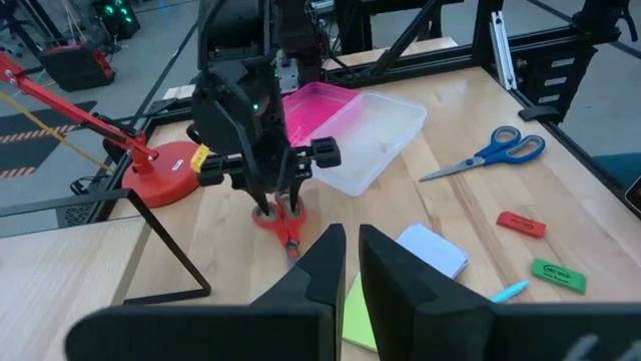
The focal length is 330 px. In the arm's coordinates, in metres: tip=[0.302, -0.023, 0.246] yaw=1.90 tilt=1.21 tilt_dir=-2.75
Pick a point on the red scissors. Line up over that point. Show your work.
Red scissors: pixel (283, 221)
Going straight down, the gripper lands: below the picture
Offset right in the picture ≈ -0.103 m
Offset up in the picture ≈ 0.235 m
Picture right, in the arm's axes = (cos(yaw), sin(yaw)) = (cos(1.90), sin(1.90)) = (-0.323, 0.946)
Picture up, in the arm's axes = (-sin(yaw), cos(yaw)) = (-0.946, -0.323)
Move = offset right * picture right + offset up * picture up = -0.103 * (-0.323, 0.946) + 0.235 * (-0.946, -0.323) = (-0.189, -0.173) m
Target = tip + move = (0.302, -0.023) + (-0.189, -0.173) = (0.113, -0.196) m
Distance to move = sqrt((-0.189)^2 + (-0.173)^2) = 0.256 m
Lined up already (within 0.02 m)? 0.256 >= 0.02, so no
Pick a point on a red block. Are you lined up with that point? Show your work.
Red block: pixel (515, 222)
Going straight down, the gripper lands: below the picture
Offset right in the picture ≈ 0.186 m
Offset up in the picture ≈ 0.193 m
Picture right, in the arm's axes = (cos(yaw), sin(yaw)) = (cos(1.90), sin(1.90)) = (-0.323, 0.946)
Picture up, in the arm's axes = (-sin(yaw), cos(yaw)) = (-0.946, -0.323)
Move = offset right * picture right + offset up * picture up = 0.186 * (-0.323, 0.946) + 0.193 * (-0.946, -0.323) = (-0.243, 0.114) m
Target = tip + move = (0.302, -0.023) + (-0.243, 0.114) = (0.059, 0.091) m
Distance to move = sqrt((-0.243)^2 + 0.114^2) = 0.268 m
Lined up (within 0.02 m)? 0.268 >= 0.02, so no
